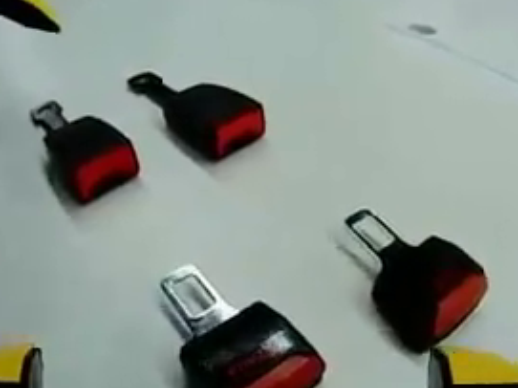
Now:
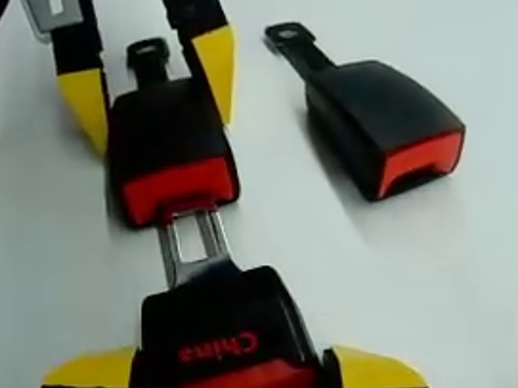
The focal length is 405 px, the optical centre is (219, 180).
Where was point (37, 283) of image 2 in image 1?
[23, 253]
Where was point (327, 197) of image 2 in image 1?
[188, 164]
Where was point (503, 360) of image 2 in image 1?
[321, 217]
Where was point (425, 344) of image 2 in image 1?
[266, 219]
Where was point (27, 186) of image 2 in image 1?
out of view
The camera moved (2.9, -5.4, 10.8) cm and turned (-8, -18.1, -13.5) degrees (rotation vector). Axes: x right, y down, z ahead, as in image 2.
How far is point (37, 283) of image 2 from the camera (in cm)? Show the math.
Match in image 1: (23, 253)
Lens distortion: too large to triangulate
Depth by eye ≈ 15.8 cm
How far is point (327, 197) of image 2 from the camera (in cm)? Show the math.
Match in image 1: (188, 164)
Lens distortion: small
With the camera's turn undone = (188, 164) rotated by (8, 18.1, 13.5) degrees = (329, 114)
Disparity in y = 114 - 197 = -83 px
Pixels from centre = 114 - 180 = -66 px
Depth = (focal length · move down - pixels from centre · move ahead) / disparity = (405 · (-5.4) - (-66) · 10.8) / (-83) = (-2187 - (-712.8)) / (-83) = -1474.2 / (-83) = 17.8 cm
